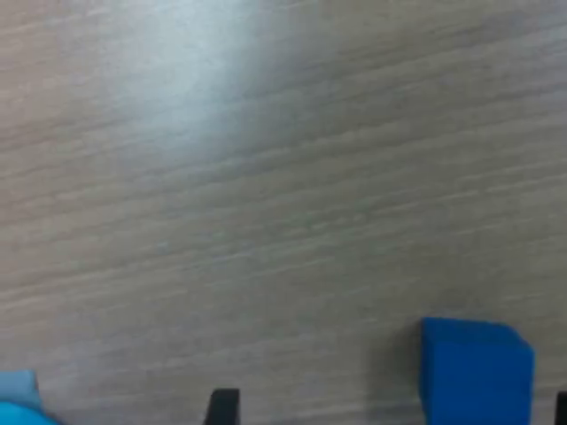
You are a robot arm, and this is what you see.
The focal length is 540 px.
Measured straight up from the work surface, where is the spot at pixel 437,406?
About 27mm
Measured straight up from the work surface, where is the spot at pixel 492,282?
About 0mm
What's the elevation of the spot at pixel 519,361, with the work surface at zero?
About 27mm
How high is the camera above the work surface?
About 171mm
